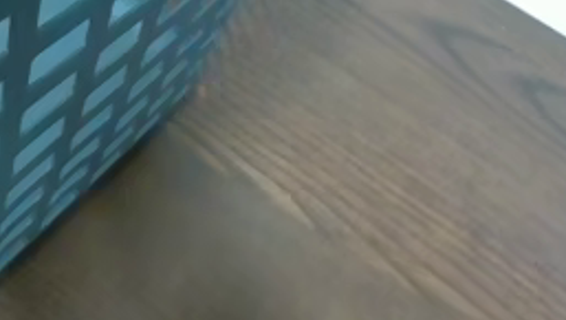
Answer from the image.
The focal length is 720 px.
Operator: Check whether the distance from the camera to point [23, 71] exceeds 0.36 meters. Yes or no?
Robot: no
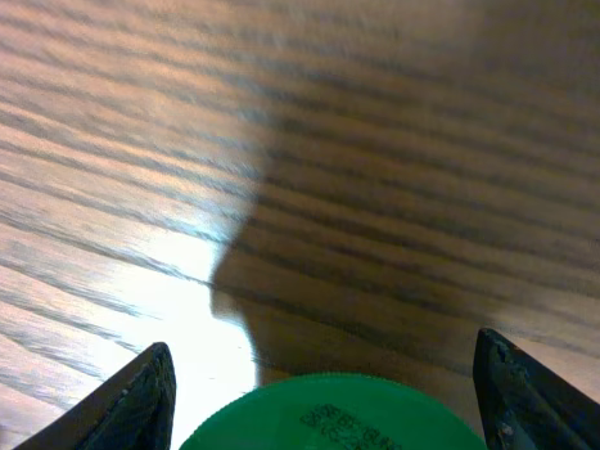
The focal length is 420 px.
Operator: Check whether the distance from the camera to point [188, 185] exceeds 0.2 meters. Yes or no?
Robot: no
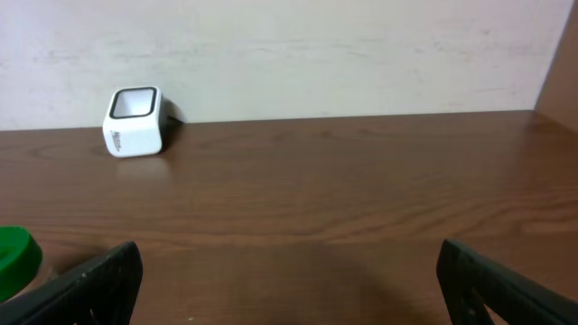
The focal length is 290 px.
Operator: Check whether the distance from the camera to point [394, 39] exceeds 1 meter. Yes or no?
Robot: no
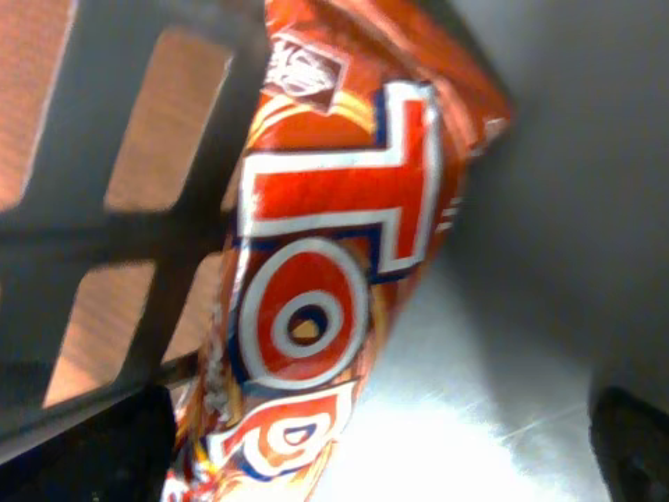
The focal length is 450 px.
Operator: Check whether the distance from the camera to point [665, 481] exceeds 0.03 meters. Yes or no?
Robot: yes
